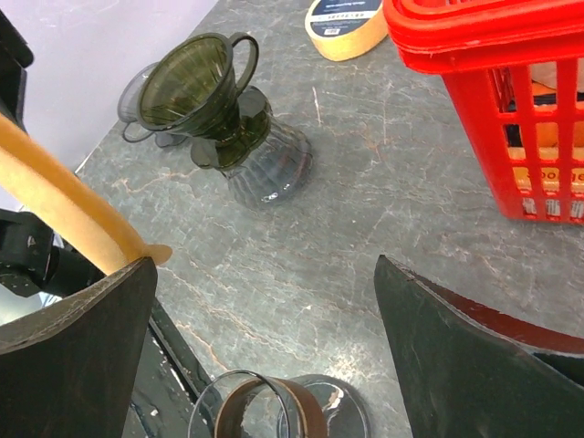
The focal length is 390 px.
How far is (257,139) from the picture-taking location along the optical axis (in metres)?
0.372

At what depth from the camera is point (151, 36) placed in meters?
0.731

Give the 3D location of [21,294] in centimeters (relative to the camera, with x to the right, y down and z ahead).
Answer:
(-33.7, 9.4, 46.8)

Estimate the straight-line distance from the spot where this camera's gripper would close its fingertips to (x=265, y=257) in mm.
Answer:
284

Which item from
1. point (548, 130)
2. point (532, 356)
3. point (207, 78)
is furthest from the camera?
point (207, 78)

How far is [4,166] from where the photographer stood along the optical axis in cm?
11.2

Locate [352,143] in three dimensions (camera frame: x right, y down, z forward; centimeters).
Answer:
(6.7, -8.4, 44.3)

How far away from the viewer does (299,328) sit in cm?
38.0

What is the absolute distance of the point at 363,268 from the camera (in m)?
0.376

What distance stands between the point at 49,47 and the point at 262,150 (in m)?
0.504

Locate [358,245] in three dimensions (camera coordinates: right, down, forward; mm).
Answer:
(64, 26, 389)

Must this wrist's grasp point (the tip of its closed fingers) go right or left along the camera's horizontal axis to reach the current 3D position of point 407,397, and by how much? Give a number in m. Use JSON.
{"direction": "right", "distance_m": 0.045}

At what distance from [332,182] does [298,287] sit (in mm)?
121

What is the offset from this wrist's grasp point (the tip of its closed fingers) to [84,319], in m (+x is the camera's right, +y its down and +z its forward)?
(-0.037, 0.006, -0.061)

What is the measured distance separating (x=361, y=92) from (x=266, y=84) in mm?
151

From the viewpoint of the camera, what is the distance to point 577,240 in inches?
12.18

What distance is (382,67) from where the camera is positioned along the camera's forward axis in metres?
0.470

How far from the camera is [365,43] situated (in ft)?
1.572

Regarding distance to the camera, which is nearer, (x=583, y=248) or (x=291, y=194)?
(x=583, y=248)

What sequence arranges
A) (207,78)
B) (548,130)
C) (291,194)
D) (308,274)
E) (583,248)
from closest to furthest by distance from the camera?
(548,130)
(583,248)
(207,78)
(308,274)
(291,194)

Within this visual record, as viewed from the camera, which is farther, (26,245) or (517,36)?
(26,245)

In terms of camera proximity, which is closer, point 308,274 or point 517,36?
point 517,36

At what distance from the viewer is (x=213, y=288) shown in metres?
0.447

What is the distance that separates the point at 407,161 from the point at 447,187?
0.164 feet

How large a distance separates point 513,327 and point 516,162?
18.4 centimetres

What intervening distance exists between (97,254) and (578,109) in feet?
0.681

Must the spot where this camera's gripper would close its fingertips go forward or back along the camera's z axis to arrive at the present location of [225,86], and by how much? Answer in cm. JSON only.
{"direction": "forward", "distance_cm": 16.9}
